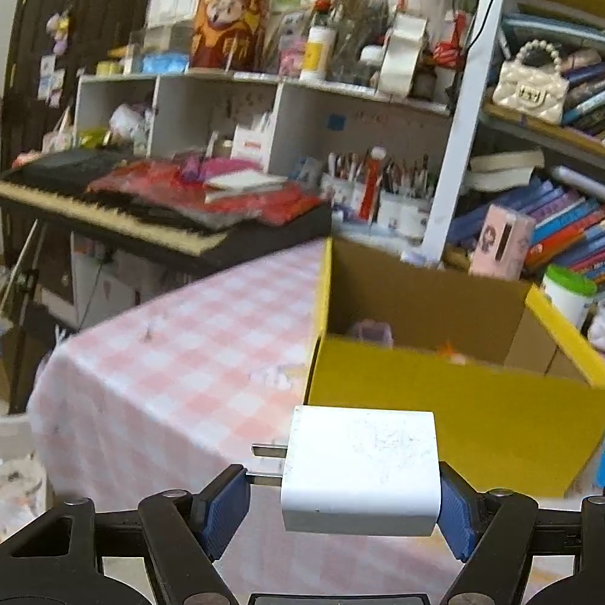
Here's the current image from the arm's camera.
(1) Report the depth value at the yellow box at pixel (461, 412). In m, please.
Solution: about 0.301m
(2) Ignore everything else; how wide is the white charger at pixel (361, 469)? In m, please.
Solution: about 0.048m
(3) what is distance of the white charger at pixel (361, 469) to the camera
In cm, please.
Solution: about 13.4cm
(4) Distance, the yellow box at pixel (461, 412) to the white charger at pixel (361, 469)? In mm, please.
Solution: about 183mm
